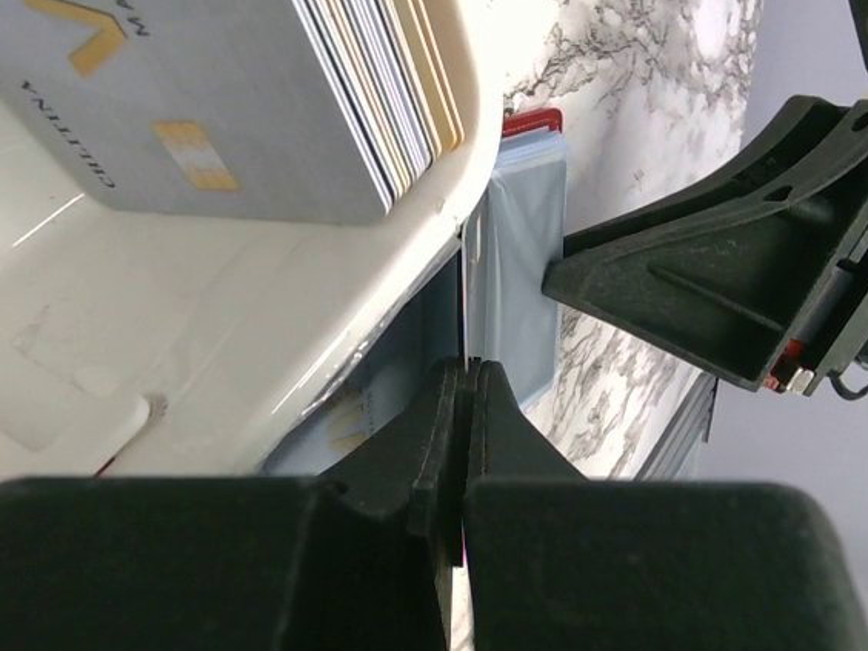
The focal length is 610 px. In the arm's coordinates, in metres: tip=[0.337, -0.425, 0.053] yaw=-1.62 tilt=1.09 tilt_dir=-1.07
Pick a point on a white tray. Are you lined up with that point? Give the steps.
White tray: pixel (170, 343)
Where the gripper would land if it went straight down: (381, 347)
Error right in the image ≈ -0.073 m
Error up in the image ≈ 0.041 m
Image right, in the arm's axes = (cos(yaw), sin(yaw)) = (cos(-1.62), sin(-1.62)) = (-0.049, -0.999)
Image up, in the arm's axes = (-sin(yaw), cos(yaw)) = (0.999, -0.049)
Move = error right × image right + error up × image up = -0.073 × (-0.049, -0.999) + 0.041 × (0.999, -0.049) = (0.045, 0.071) m
Goal = tip + move = (0.337, -0.425) + (0.045, 0.071) = (0.382, -0.354) m
Distance to move = √(0.045² + 0.071²) = 0.084 m
Lined up (within 0.02 m)? 0.084 ≥ 0.02, so no
